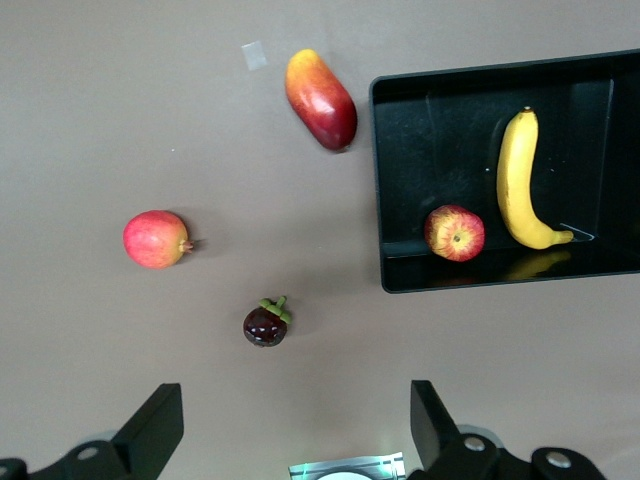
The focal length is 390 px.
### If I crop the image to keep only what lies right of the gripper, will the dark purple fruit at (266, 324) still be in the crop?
no

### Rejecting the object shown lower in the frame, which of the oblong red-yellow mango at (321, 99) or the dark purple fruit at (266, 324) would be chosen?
the oblong red-yellow mango

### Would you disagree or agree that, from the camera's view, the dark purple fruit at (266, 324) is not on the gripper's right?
agree

